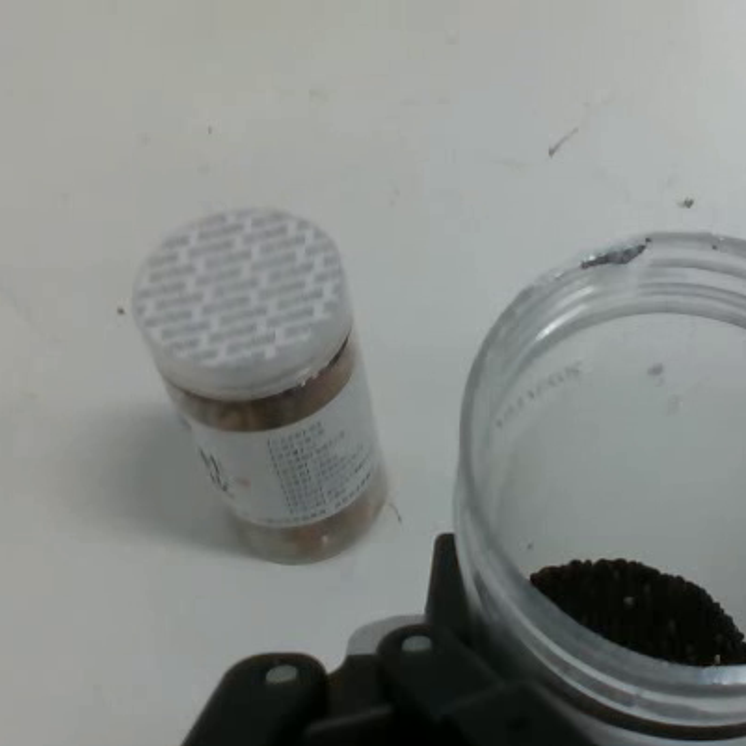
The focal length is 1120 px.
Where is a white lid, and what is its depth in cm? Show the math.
Location: (242, 311)
Opposite edges: (141, 329), (343, 279)
Apparent size = sqrt((343 - 141)^2 + (329 - 279)^2) = 208 px
Actual size: about 6.1 cm
Distance = focal length * actual size / apparent size = 1120 * 6.1 / 208 = 32.8 cm
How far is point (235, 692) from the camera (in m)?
0.13
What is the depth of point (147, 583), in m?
0.42
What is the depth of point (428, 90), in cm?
56.3
